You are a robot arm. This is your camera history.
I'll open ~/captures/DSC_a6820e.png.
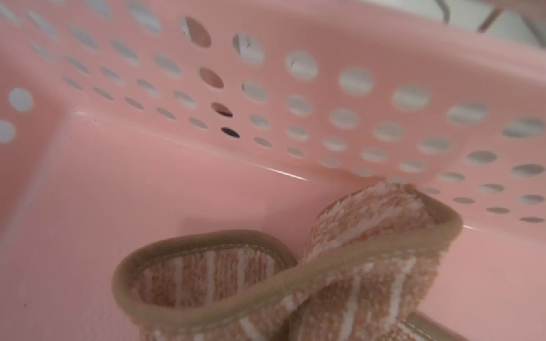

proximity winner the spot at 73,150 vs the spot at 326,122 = the spot at 326,122
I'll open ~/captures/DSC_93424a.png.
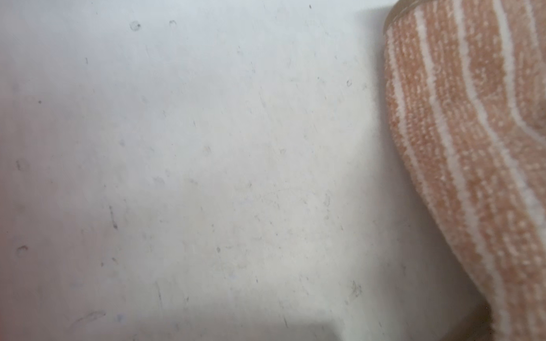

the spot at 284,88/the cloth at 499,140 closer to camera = the cloth at 499,140
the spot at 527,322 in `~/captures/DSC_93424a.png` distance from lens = 6.3 centimeters
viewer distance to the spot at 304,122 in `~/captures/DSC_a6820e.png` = 8.8 centimeters
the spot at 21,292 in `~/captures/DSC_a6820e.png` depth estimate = 10.6 centimeters
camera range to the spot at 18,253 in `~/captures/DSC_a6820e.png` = 11.0 centimeters
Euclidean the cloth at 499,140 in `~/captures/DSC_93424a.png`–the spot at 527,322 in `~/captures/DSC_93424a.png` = 5.7 centimeters
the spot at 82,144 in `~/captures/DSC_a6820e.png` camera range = 12.5 centimeters
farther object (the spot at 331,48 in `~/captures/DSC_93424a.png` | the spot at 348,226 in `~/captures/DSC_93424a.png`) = the spot at 331,48 in `~/captures/DSC_93424a.png`
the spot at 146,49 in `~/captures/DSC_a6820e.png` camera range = 8.1 centimeters
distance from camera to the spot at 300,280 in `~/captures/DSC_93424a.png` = 10.0 centimeters
